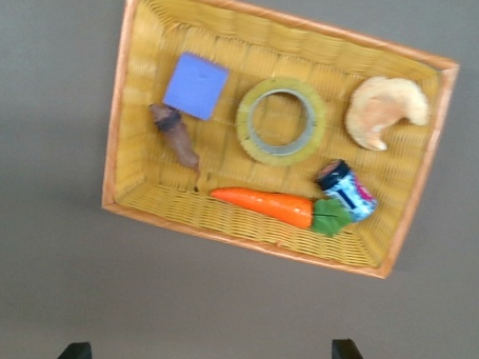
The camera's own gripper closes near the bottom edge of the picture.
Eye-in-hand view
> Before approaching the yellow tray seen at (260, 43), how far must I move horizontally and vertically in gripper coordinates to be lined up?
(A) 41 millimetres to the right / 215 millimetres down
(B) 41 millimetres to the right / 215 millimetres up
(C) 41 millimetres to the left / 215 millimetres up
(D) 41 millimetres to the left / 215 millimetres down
(B)
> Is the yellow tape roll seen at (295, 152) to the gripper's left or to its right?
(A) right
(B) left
(A)
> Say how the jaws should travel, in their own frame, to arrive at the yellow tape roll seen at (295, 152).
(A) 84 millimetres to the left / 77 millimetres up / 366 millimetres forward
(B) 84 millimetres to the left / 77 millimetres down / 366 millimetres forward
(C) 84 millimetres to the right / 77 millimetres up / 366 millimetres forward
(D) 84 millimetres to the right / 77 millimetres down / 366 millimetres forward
(C)
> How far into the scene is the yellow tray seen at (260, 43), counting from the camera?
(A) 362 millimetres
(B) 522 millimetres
(B)
